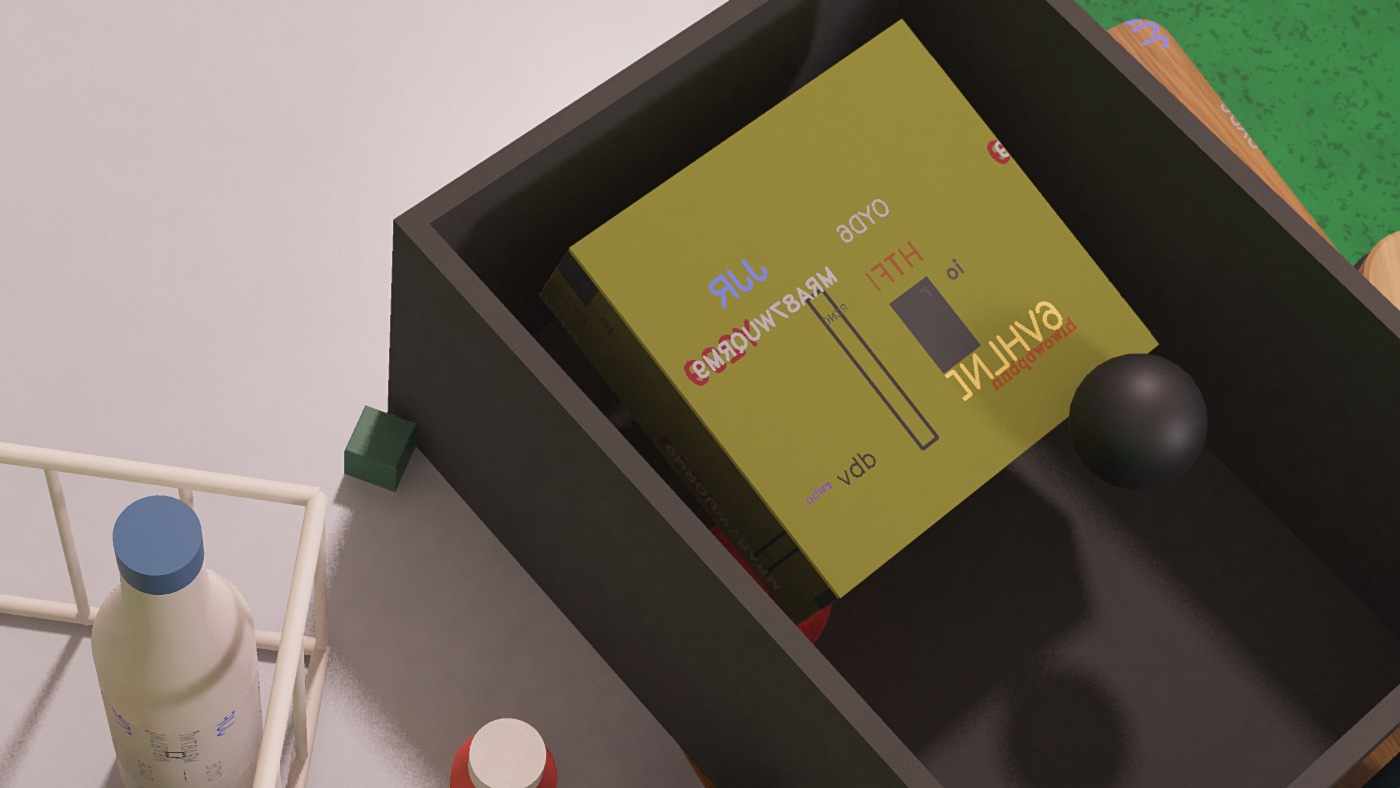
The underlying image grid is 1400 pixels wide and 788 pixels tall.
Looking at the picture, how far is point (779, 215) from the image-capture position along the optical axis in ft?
3.470

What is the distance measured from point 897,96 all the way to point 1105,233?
0.462 feet

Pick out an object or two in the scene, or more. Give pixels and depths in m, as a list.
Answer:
- bottle (176, 657): 0.925 m
- box (843, 319): 1.052 m

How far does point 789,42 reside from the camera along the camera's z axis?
1.139m

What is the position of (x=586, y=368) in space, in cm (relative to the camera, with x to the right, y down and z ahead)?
(-5.2, -1.2, 118.5)

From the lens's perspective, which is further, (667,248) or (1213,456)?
(1213,456)

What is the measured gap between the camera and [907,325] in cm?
105.9

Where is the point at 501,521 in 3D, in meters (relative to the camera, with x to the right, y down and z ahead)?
(-0.087, 0.056, 1.125)

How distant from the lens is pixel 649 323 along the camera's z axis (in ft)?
3.376

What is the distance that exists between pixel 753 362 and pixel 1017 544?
0.653 ft

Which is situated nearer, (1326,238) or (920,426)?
(920,426)

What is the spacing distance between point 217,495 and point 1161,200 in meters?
0.434

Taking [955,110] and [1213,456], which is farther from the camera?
[1213,456]

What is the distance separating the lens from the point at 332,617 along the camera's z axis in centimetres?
111.7

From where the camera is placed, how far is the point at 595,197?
111.7 centimetres

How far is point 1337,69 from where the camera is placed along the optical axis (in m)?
2.081

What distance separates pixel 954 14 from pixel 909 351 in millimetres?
191

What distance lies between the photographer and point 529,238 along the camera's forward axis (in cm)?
110.0
